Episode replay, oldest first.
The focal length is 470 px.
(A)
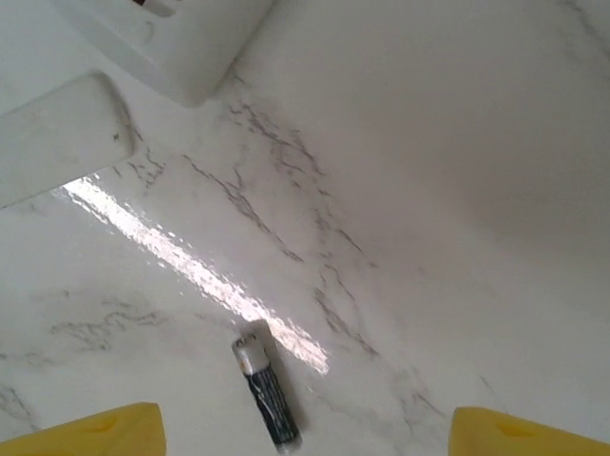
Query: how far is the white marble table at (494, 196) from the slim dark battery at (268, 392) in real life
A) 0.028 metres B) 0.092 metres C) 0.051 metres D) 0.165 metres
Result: B)
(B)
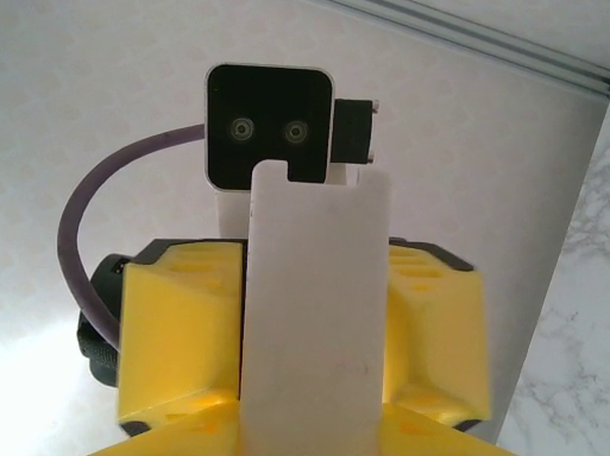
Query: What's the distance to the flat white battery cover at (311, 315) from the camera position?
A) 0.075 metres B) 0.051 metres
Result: A)
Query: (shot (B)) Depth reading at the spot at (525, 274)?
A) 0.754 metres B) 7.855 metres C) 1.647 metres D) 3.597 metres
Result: A)
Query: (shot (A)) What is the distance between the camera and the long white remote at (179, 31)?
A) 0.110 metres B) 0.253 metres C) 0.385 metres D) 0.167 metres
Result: A)
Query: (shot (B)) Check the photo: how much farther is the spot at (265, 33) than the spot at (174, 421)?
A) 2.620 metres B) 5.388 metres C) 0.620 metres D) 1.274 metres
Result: C)
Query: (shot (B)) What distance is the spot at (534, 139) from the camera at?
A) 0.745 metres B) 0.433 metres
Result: A)
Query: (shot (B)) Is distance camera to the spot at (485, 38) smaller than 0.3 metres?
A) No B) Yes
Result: A)
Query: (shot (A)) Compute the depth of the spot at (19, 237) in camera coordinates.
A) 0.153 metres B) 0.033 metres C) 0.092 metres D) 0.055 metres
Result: A)
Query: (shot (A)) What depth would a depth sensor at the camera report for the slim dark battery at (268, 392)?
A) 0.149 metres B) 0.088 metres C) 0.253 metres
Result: A)
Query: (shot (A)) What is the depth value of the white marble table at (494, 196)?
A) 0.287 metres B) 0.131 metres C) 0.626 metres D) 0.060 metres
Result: B)
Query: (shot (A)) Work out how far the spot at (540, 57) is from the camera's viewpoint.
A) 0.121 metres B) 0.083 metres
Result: A)
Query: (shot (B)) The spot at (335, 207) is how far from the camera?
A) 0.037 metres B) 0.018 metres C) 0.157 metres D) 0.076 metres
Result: D)
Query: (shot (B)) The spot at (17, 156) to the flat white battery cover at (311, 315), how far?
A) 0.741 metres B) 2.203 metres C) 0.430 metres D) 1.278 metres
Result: A)
